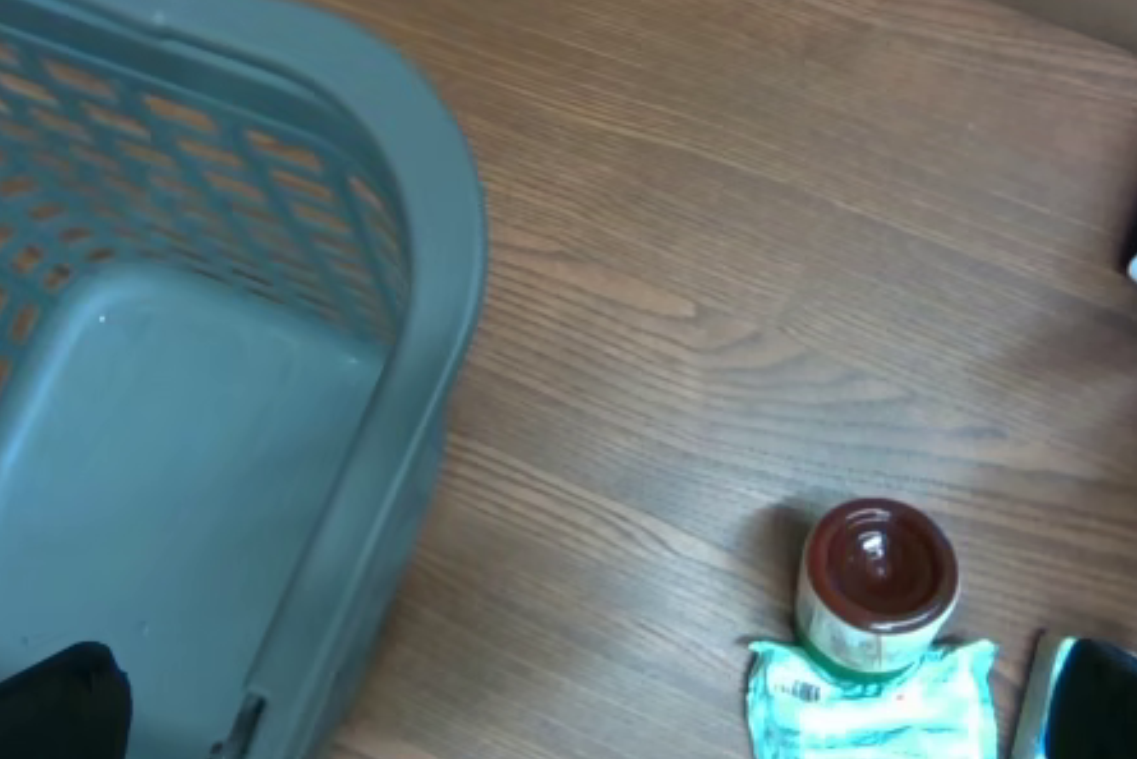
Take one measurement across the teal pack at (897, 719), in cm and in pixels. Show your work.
True span ≈ 11.8 cm
Edges: (749, 719), (992, 719)
Apparent span = 992 - 749 = 243 px
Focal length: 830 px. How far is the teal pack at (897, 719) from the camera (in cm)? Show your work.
Distance from the camera = focal length × true span / apparent span = 830 × 11.8 / 243 = 40.3 cm
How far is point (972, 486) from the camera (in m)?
0.458
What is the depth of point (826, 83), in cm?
50.4
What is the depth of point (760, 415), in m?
0.468
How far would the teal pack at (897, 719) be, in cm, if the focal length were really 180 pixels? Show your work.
Distance from the camera = focal length × true span / apparent span = 180 × 11.8 / 243 = 8.7 cm
